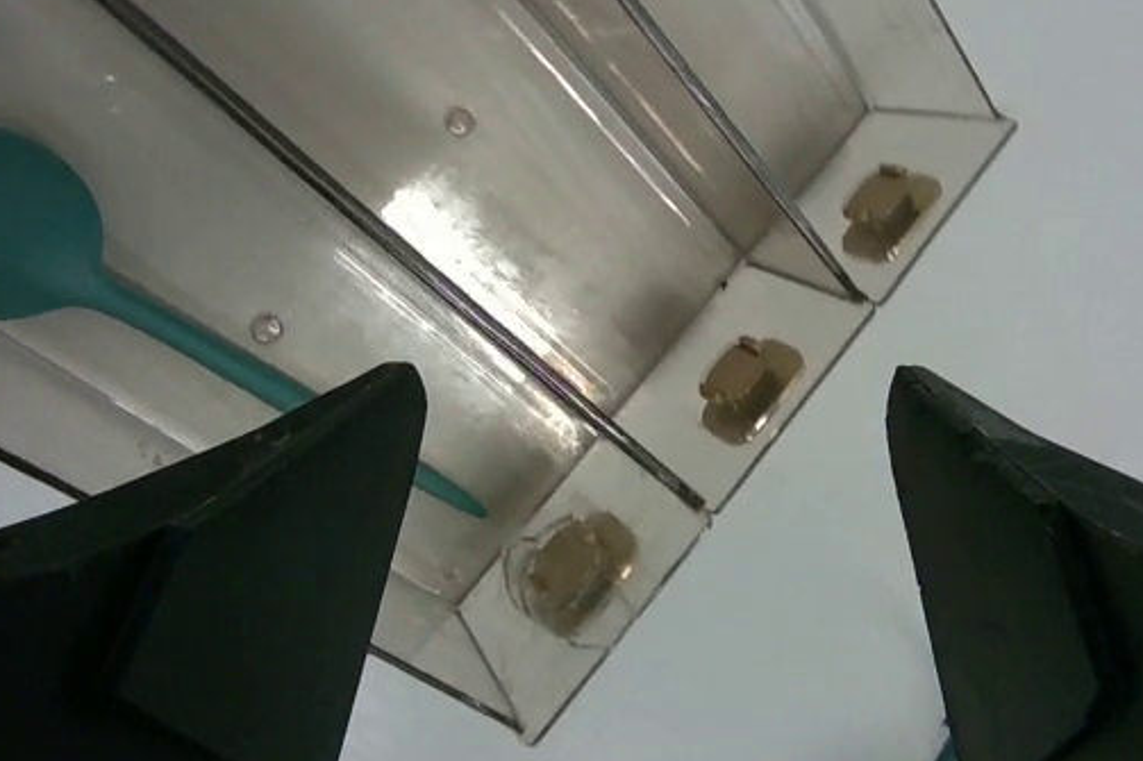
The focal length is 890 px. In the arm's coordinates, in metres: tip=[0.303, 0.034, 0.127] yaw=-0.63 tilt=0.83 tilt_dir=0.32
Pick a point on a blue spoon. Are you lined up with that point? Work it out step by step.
Blue spoon: pixel (26, 214)
Spot straight below the gripper: (424, 252)
Offset right in the image ≈ -0.093 m
Offset up in the image ≈ 0.022 m
Image right, in the arm's axes = (cos(yaw), sin(yaw)) = (cos(-0.63), sin(-0.63)) = (0.808, -0.589)
Image up, in the arm's axes = (-sin(yaw), cos(yaw)) = (0.589, 0.808)
Move = offset right × image right + offset up × image up = -0.093 × (0.808, -0.589) + 0.022 × (0.589, 0.808) = (-0.062, 0.073) m
Target = tip + move = (0.303, 0.034) + (-0.062, 0.073) = (0.241, 0.107) m
Length of the move = √((-0.062)² + 0.073²) = 0.096 m
Lined up (within 0.02 m)? 0.096 ≥ 0.02, so no
